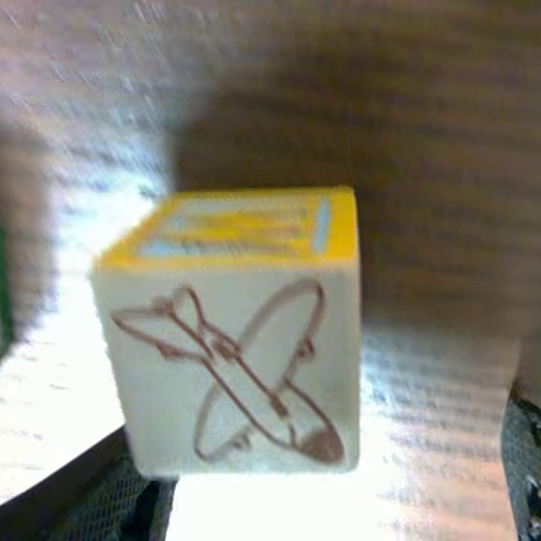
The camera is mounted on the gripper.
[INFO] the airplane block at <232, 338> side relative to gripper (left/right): left
